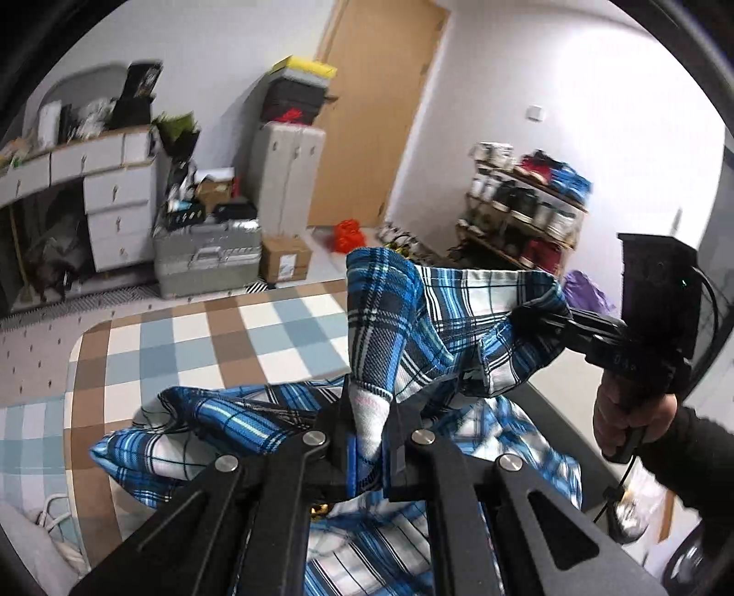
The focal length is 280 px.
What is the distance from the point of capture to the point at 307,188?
1.243 m

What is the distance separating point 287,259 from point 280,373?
93.7 cm

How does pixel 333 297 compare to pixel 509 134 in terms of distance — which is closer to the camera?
pixel 333 297

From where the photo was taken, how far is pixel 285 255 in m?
1.185

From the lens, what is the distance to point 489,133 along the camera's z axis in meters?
1.377

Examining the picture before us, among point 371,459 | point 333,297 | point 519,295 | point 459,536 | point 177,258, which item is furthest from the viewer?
point 177,258

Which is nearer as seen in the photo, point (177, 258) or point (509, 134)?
point (177, 258)

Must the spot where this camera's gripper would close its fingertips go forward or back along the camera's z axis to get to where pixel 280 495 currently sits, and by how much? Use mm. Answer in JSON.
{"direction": "back", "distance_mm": 71}

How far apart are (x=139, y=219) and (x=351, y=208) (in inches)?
59.41

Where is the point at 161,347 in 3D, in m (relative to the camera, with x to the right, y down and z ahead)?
(-0.290, 0.049, 0.322)

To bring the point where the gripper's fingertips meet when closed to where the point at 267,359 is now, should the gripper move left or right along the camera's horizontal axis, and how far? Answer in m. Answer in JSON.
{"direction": "left", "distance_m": 0.134}

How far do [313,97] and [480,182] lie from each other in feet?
3.048

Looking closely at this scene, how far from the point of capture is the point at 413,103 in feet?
5.571

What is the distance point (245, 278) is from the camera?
3.687ft

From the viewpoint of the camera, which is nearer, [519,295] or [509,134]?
[519,295]

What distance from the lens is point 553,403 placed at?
37.2 centimetres

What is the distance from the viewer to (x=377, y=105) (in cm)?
158.2

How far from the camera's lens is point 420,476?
71mm

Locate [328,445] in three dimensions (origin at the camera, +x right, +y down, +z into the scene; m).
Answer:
(-0.012, 0.042, 0.083)

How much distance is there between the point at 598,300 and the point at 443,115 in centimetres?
160.6

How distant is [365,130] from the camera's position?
1676 mm

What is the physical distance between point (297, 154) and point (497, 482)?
1327mm

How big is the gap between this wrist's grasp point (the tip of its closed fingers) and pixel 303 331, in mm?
312

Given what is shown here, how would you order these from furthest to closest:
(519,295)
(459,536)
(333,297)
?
(333,297), (519,295), (459,536)

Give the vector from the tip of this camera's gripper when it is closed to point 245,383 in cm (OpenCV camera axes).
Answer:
(-15.0, 5.3, 19.1)

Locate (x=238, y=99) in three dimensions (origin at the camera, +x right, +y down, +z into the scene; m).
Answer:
(-0.685, -1.136, 1.077)

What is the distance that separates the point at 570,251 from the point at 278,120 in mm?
1524
